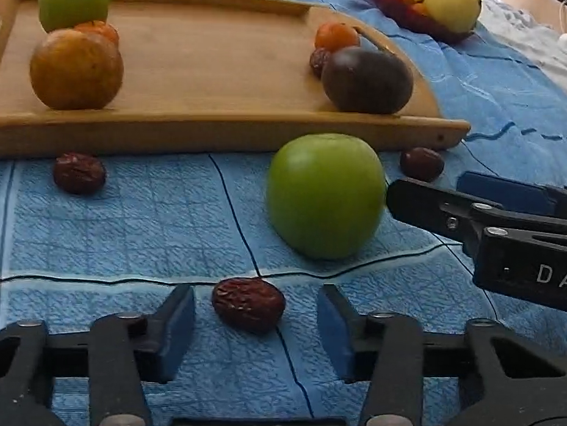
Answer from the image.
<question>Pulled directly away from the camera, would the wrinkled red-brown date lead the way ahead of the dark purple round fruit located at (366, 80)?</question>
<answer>No</answer>
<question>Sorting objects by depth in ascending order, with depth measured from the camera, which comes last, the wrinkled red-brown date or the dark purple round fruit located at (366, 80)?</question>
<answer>The dark purple round fruit</answer>
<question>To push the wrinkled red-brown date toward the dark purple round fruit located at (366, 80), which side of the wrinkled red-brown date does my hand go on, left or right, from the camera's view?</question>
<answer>Left</answer>
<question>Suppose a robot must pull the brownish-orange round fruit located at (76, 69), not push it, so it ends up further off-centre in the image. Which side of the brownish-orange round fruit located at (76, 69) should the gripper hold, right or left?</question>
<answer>Left</answer>
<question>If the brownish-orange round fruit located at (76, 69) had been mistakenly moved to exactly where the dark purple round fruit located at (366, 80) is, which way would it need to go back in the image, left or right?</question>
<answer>Left</answer>
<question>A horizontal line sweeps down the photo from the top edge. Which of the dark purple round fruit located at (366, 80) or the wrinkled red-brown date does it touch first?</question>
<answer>The dark purple round fruit</answer>
